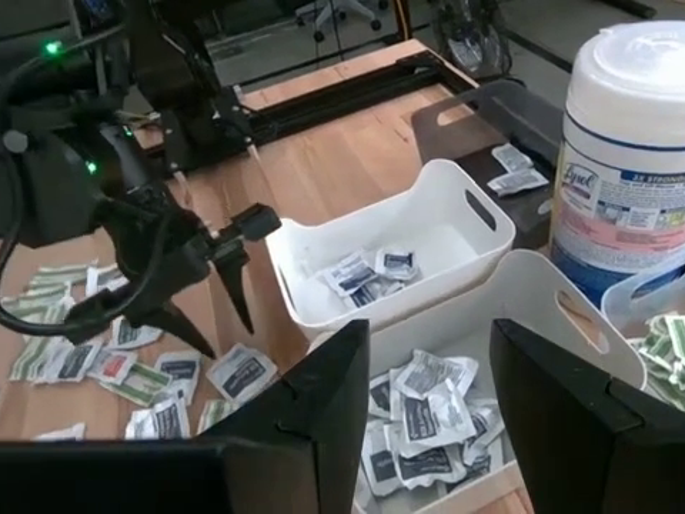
Looking at point (568, 53) and point (592, 271), the camera sits closer to point (592, 271).
Measured from the camera, the closer of point (30, 186) and point (179, 157) is point (30, 186).
Given point (494, 99) and point (451, 461), the farther one from the lens is point (494, 99).
The camera is separated from point (243, 126) by 68.7 centimetres.
